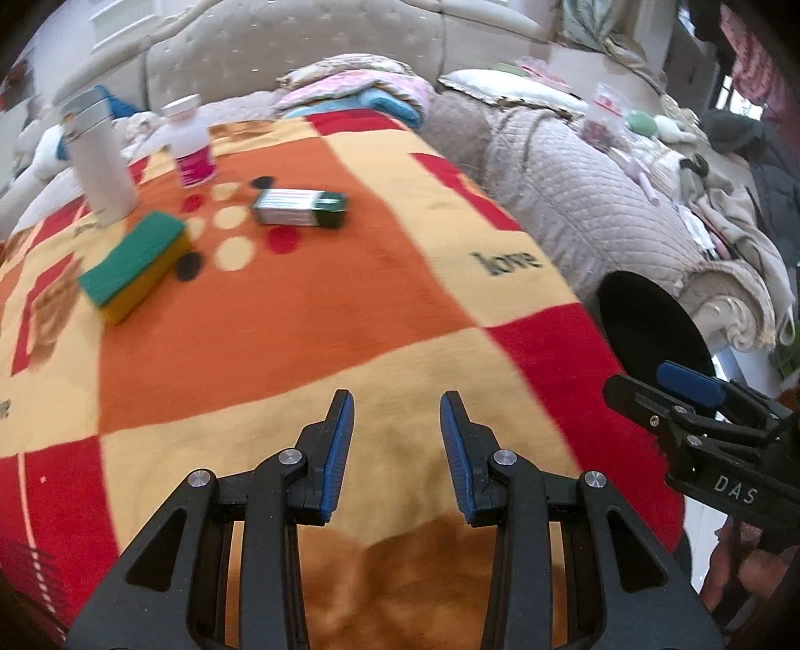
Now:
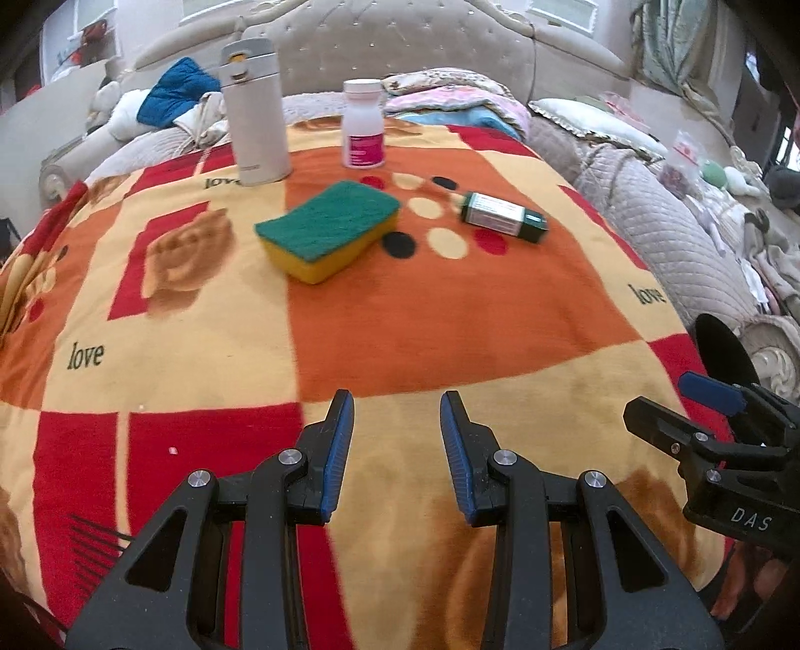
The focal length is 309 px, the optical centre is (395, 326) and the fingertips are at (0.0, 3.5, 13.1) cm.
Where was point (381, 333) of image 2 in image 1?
[154, 363]
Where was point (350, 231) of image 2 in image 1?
[133, 269]
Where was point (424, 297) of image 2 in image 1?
[194, 320]
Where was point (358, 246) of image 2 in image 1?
[146, 279]
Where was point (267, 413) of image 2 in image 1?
[82, 446]
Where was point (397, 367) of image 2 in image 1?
[159, 397]
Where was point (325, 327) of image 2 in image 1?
[118, 364]
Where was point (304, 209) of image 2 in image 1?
[115, 252]
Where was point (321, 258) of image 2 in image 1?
[109, 301]
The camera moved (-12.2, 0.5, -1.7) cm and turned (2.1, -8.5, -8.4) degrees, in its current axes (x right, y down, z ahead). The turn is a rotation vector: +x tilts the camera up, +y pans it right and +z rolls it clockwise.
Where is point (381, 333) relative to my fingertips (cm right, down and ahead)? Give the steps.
In image 1: (154, 363)
Lens distortion: too large to triangulate
Depth ≈ 18.4 cm
Right of the camera = (x - centre x) * depth / focal length = (381 - 395) * 18.4 / 309 = -0.8 cm
Down from the camera = (y - centre y) * depth / focal length = (333 - 326) * 18.4 / 309 = 0.4 cm
From the fingertips = (right, down, depth) - fingertips = (-0.8, 0.4, 18.4) - (0.0, 3.5, 13.1) = (-0.8, -3.1, 5.3) cm
Would the fingertips close on that exact spot? no
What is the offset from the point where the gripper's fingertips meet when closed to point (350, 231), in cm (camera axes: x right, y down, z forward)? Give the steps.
In image 1: (133, 269)
Lens distortion: too large to triangulate
Depth ≈ 20.3 cm
Right of the camera ≈ -3.1 cm
Down from the camera ≈ -6.5 cm
From the fingertips = (right, down, depth) - fingertips = (-3.1, -6.5, 20.3) - (0.0, 3.5, 13.1) = (-3.1, -10.0, 7.2) cm
Would the fingertips close on that exact spot? no
